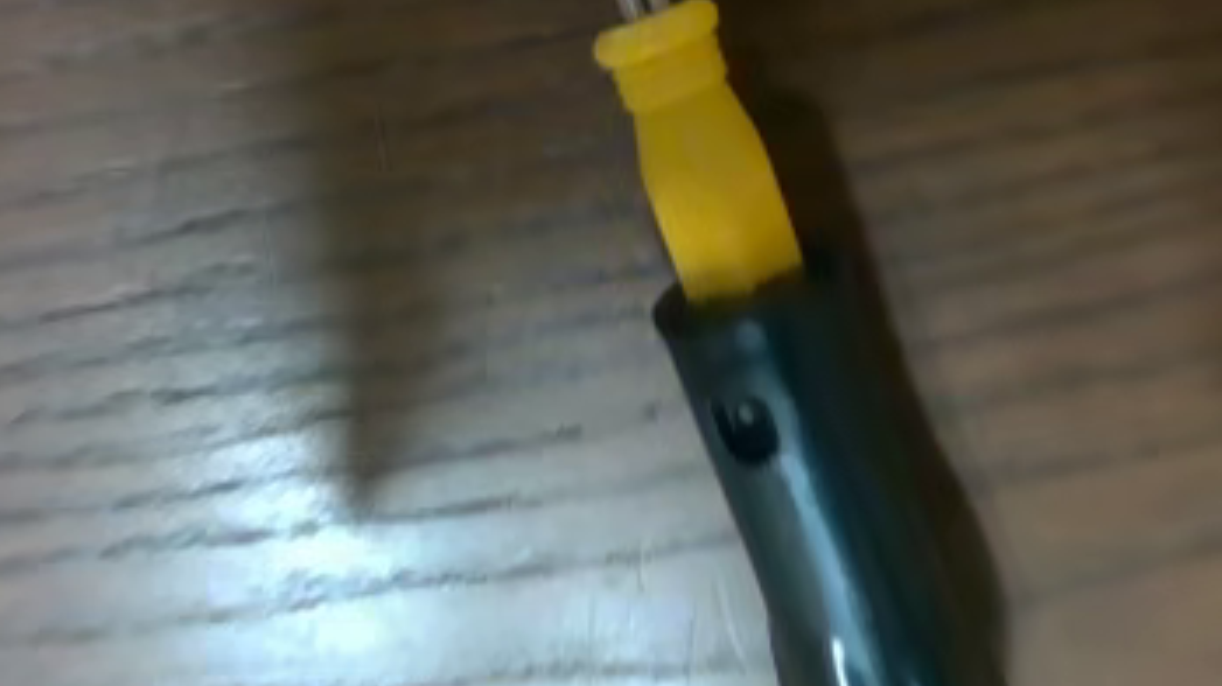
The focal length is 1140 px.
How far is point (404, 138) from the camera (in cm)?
10.4
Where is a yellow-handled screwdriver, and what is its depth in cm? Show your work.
Location: (887, 659)
Endpoints: (687, 394), (860, 336)
Span in pixels = sqrt((860 - 687)^2 + (394 - 336)^2) = 182 px
Real span: about 1.6 cm
Depth = focal length * real span / span in pixels = 1140 * 1.6 / 182 = 10.0 cm
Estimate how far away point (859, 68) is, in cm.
10.4
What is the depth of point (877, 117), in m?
0.11
